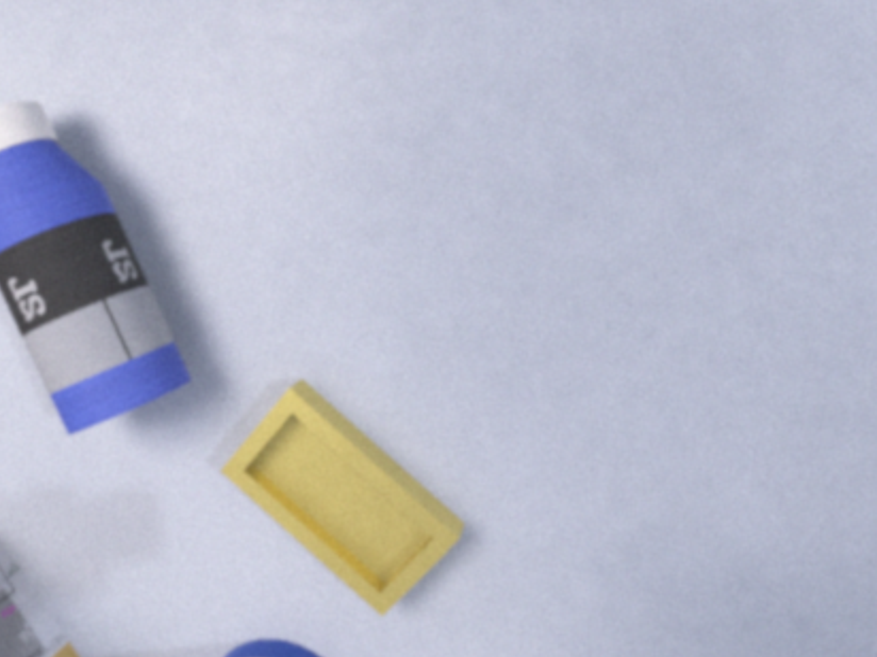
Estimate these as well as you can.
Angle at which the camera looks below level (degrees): 76
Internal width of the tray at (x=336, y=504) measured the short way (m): 0.03
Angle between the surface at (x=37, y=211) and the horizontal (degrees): 30
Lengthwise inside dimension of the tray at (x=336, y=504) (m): 0.06
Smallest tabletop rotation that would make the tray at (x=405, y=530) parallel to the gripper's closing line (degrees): 41
